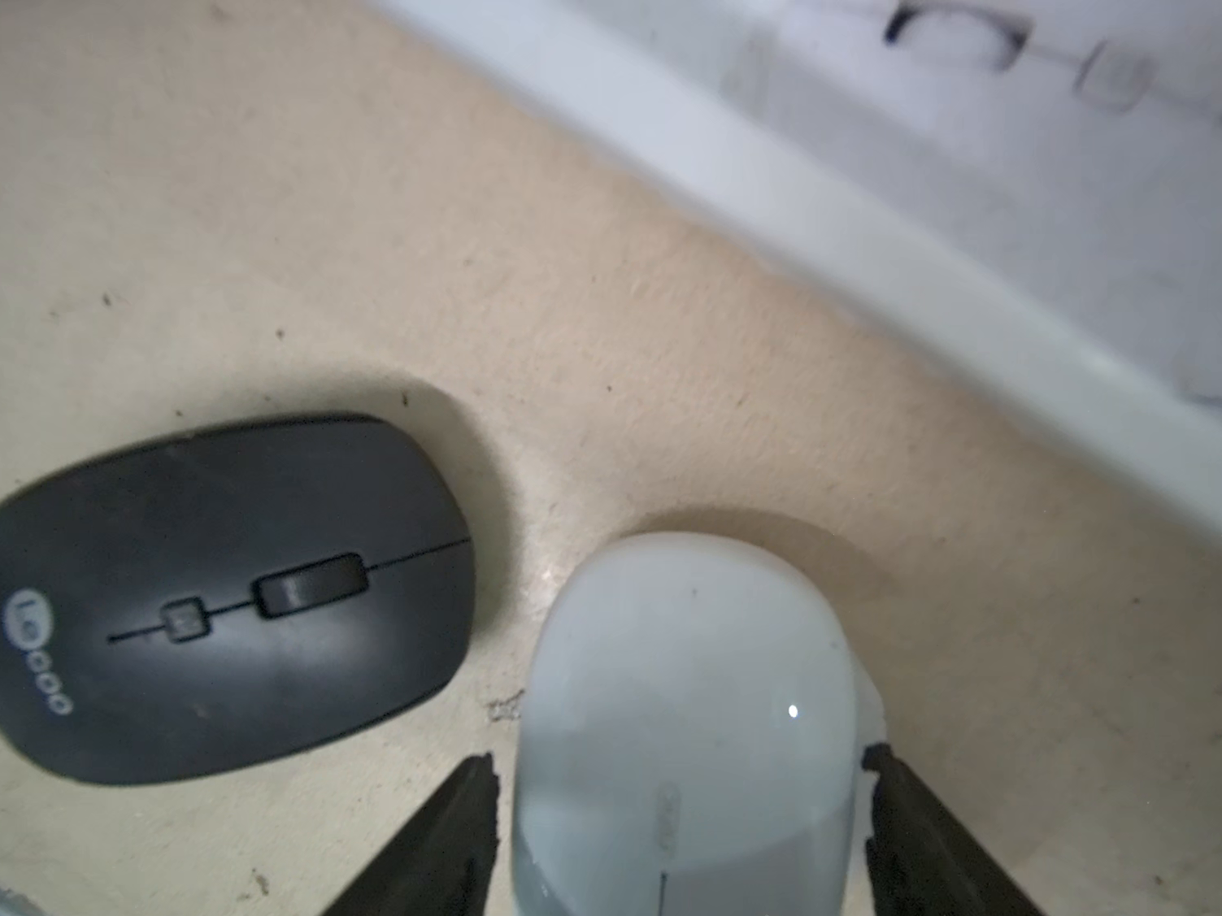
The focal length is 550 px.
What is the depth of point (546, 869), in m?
0.080
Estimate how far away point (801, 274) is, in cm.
10.1
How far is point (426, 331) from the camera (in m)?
0.111
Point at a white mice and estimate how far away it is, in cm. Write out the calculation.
Position in the image: (667, 774)
Edge pixels: (518, 754), (858, 754)
Apparent size = 858 - 518 = 340 px
Real size ≈ 5.4 cm
Distance from the camera = focal length · real size / apparent size = 550 · 5.4 / 340 = 8.7 cm
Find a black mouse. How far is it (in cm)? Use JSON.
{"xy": [216, 597], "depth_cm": 9.6}
